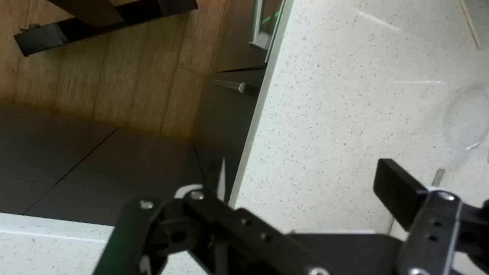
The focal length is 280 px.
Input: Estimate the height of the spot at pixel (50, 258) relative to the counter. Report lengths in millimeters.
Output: 0mm.
